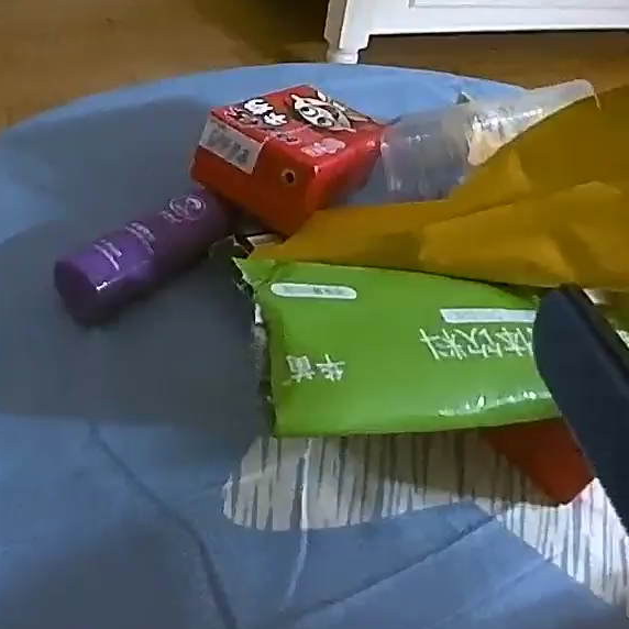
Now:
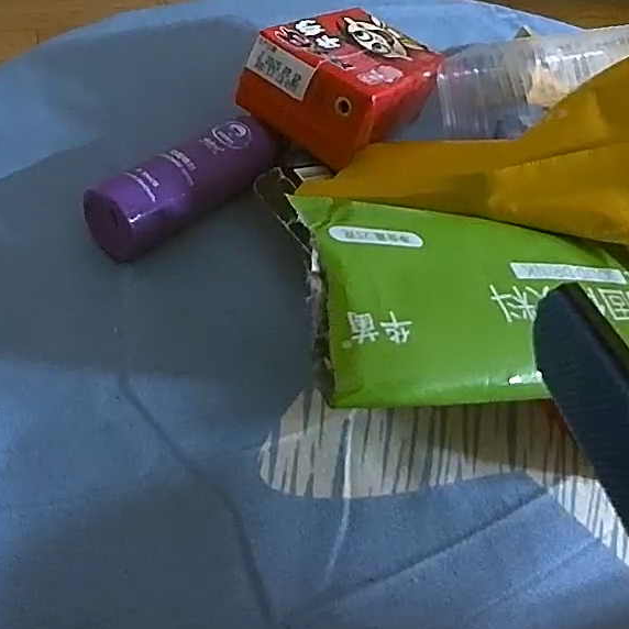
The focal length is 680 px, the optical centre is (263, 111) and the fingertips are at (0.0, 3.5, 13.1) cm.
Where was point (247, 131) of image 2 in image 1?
[203, 203]
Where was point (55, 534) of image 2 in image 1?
[35, 568]
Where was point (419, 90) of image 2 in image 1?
[363, 159]
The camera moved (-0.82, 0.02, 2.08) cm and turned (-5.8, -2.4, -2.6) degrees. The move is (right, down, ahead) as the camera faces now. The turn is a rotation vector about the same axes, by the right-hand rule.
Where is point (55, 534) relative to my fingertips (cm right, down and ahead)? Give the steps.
In image 1: (35, 568)
Lens distortion: too large to triangulate
Depth by eye ≈ 13.6 cm
Right of the camera ≈ -5.1 cm
Down from the camera ≈ 10.3 cm
Offset = (right, down, depth) − fingertips = (-5.1, 10.3, 13.6) − (0.0, 3.5, 13.1) = (-5.1, 6.8, 0.5) cm
If I closed now, would that point be between the fingertips? no
